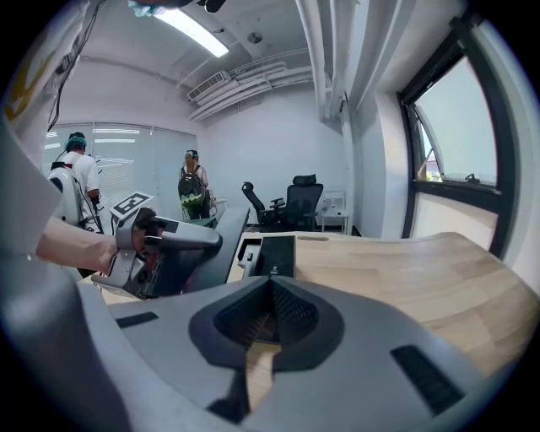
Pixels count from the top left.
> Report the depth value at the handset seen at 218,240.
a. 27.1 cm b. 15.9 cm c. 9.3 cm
b
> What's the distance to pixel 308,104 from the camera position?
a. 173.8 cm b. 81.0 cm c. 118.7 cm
a
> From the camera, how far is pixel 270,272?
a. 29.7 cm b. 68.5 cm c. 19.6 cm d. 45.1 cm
c
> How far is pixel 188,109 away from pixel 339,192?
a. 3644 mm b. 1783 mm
a
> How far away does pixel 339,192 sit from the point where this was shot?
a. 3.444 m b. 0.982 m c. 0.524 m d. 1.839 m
d
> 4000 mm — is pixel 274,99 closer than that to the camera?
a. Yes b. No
a
